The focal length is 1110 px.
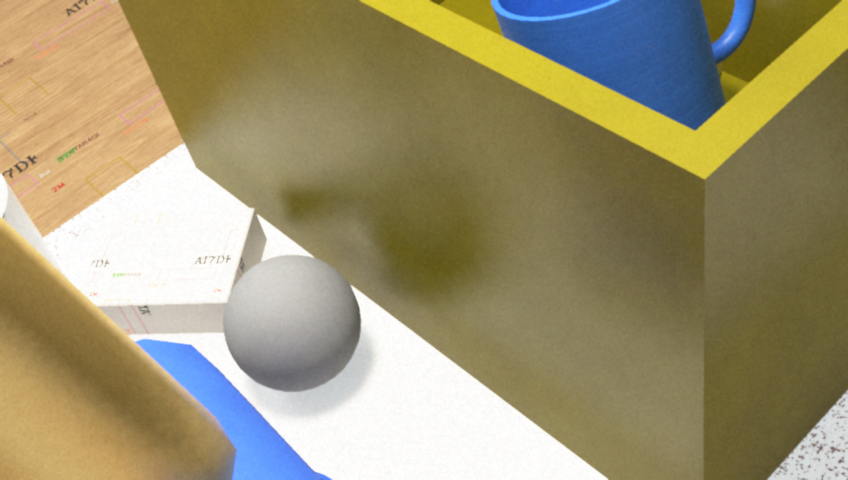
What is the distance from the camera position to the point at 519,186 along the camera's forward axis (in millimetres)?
384

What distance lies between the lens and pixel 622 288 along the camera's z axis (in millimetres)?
374

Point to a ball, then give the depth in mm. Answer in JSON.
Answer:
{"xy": [292, 323], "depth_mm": 508}

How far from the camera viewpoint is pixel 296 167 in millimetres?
544

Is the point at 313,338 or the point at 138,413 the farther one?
the point at 313,338

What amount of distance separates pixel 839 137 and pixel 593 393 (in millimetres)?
146

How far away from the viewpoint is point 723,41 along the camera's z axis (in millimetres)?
539

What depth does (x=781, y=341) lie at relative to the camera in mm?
407

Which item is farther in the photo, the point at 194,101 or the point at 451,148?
the point at 194,101

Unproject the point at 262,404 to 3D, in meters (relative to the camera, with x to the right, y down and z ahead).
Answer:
(-0.080, 0.082, 0.553)

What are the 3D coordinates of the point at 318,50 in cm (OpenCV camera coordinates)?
(-4.2, -7.5, 43.9)

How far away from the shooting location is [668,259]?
34.1cm

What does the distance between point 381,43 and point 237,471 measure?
0.511 ft

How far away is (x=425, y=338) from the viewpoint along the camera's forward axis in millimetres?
558

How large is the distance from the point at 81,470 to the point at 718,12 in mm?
455

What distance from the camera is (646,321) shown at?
0.376m

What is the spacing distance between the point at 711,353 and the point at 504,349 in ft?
0.449

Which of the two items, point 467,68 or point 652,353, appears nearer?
point 467,68
